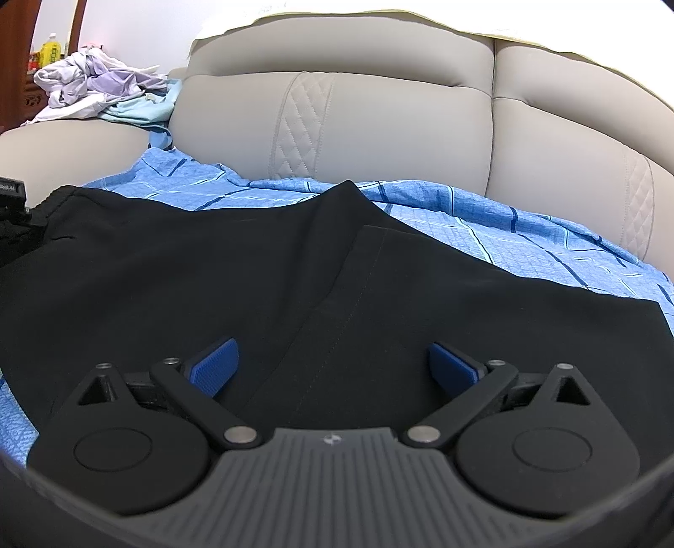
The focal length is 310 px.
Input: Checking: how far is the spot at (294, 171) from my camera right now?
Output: approximately 53 centimetres
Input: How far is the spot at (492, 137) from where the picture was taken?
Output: approximately 48 centimetres
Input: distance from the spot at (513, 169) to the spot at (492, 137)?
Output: approximately 7 centimetres
